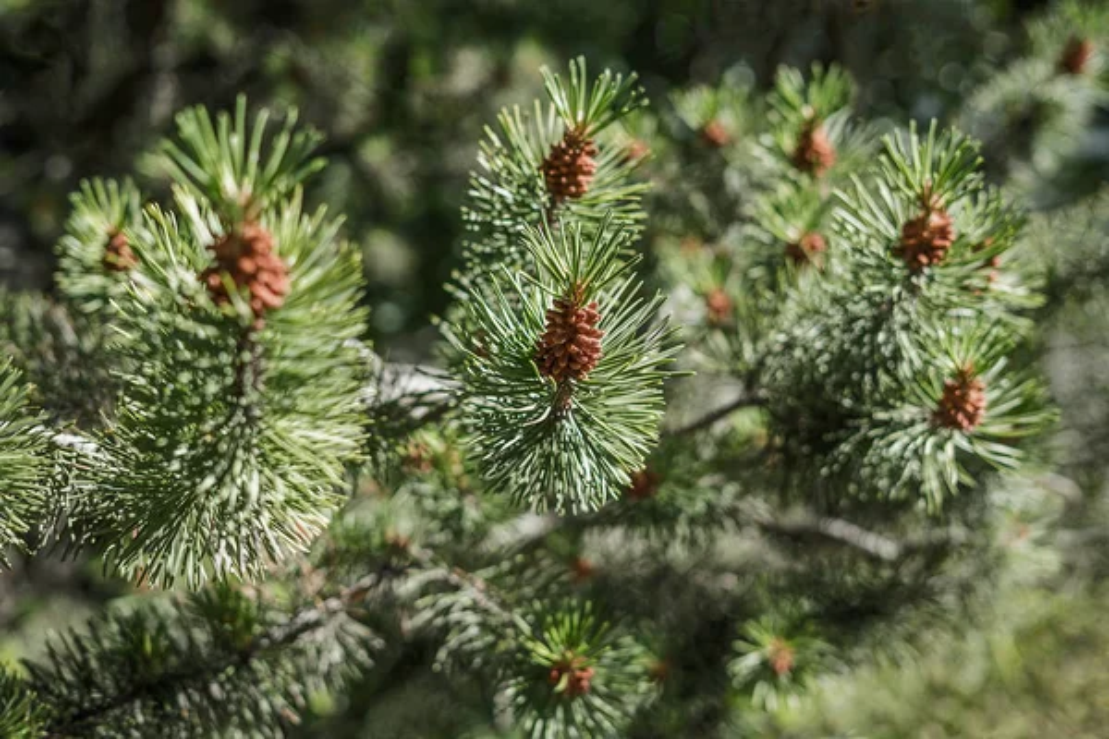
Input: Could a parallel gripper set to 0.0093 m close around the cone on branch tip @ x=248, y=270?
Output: No.
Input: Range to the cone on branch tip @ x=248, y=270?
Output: I'd say 13.2 in.
